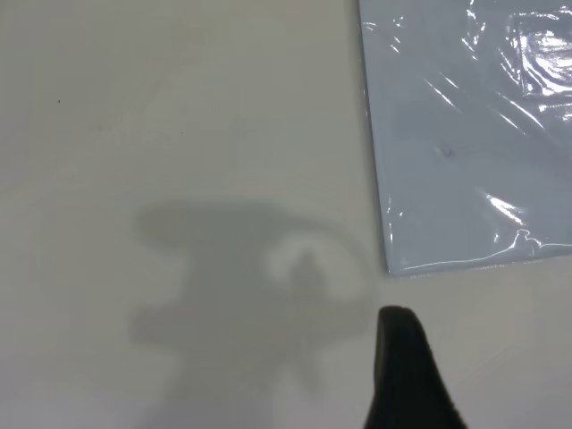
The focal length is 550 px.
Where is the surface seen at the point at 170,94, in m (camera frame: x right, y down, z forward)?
(-0.084, -0.088, 0.380)

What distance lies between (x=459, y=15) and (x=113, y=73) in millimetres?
250

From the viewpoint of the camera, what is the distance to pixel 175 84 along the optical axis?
14.99 inches

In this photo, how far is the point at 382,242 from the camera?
390 mm

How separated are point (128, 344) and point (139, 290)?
37 millimetres

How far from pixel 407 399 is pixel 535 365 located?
35.3 cm

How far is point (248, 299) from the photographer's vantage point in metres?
0.379

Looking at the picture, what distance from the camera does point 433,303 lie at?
391 millimetres

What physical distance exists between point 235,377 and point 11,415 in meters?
0.147

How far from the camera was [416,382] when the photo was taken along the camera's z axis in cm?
9.3

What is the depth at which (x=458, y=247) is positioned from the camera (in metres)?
0.394

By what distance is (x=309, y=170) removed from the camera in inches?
15.24

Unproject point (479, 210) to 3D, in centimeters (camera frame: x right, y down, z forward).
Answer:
(13.5, -0.8, 39.6)

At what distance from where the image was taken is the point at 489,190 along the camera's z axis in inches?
15.62

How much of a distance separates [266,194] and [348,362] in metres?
0.131

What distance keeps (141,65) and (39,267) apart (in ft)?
0.502

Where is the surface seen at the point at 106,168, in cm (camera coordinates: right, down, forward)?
(-12.6, -3.6, 37.4)

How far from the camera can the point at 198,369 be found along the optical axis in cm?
37.4
